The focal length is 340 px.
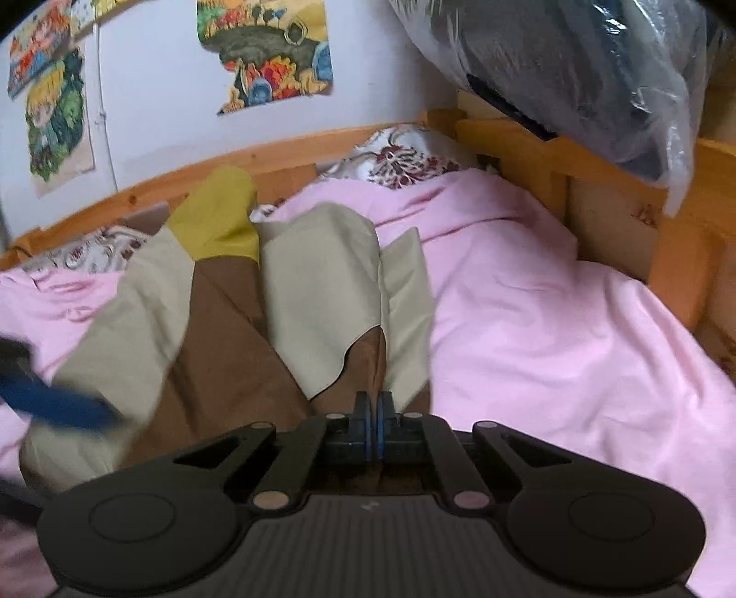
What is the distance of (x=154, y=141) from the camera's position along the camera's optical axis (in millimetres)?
531

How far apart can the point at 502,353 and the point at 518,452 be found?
0.126 metres

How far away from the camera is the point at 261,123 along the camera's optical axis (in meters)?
0.552

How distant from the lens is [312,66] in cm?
50.5

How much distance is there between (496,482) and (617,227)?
0.858 ft

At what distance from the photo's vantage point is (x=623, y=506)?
0.047 meters

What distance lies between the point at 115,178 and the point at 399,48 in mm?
653

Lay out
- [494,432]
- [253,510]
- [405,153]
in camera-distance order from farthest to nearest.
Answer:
[405,153]
[494,432]
[253,510]

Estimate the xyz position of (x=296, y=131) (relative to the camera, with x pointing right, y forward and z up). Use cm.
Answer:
(-15.1, 56.9, 36.4)

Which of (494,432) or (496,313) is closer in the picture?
(494,432)

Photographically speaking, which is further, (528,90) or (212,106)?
(212,106)

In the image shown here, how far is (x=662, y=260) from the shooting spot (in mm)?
175

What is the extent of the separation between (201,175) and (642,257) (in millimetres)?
650

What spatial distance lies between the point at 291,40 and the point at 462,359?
25.65 inches

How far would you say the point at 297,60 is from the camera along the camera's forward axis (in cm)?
49.6

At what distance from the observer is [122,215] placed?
53.7cm

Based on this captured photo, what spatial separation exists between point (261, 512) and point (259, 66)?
27.96 inches

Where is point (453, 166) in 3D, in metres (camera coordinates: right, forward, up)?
(0.093, 0.376, 0.188)

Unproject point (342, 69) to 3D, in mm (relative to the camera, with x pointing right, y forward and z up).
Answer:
(-62, 514, 475)

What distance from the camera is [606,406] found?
0.138 metres

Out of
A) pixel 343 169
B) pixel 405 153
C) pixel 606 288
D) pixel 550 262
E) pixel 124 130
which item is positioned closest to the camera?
pixel 606 288

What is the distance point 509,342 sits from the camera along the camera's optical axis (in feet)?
0.661

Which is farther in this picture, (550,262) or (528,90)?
(550,262)
